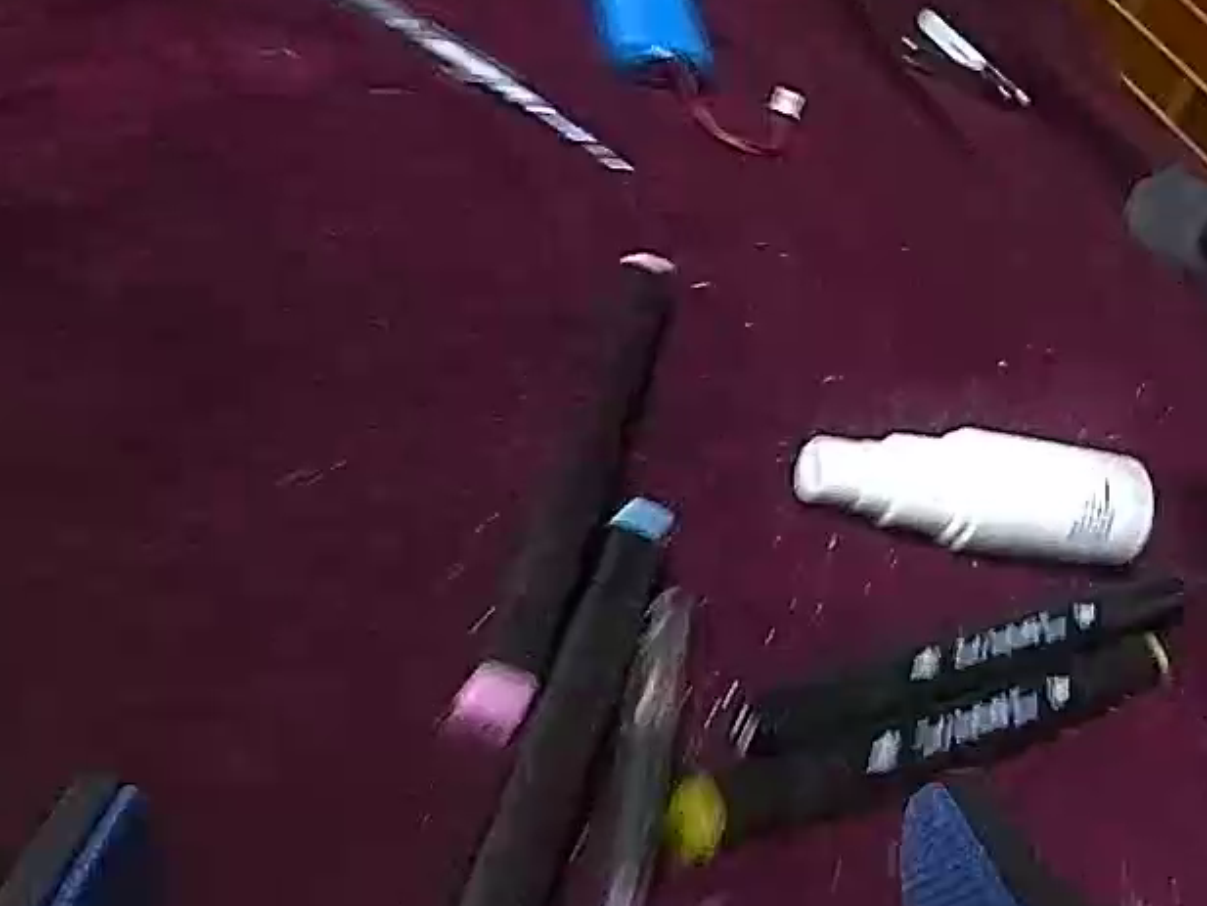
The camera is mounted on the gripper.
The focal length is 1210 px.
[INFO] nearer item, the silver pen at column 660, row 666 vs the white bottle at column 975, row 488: The silver pen
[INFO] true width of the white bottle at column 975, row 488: 3.0 cm
